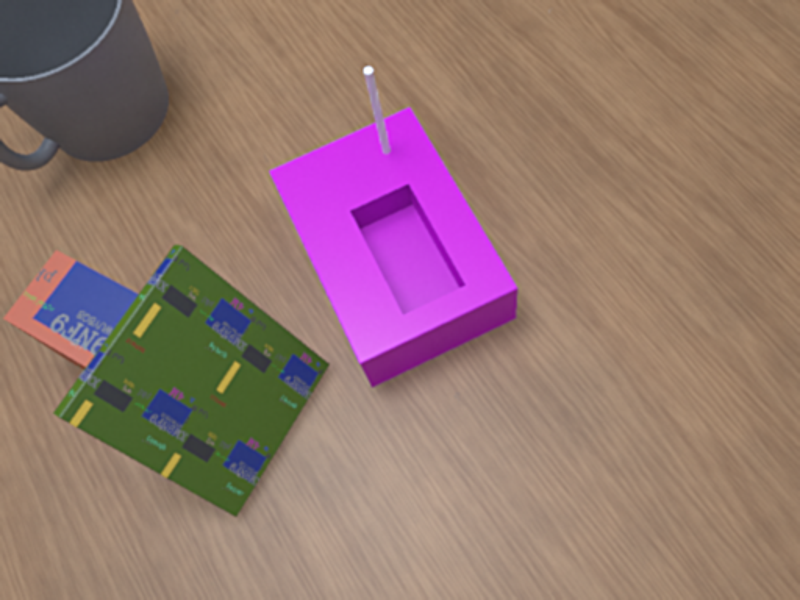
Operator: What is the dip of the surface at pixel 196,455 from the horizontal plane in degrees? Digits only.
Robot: 55
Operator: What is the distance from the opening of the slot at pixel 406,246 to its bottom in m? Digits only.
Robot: 0.02
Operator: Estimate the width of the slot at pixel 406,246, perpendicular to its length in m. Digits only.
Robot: 0.03
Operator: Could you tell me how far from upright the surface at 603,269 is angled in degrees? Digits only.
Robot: 90
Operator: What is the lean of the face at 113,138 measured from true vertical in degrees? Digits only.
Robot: 8
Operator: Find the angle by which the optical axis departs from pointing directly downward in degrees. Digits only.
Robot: 24
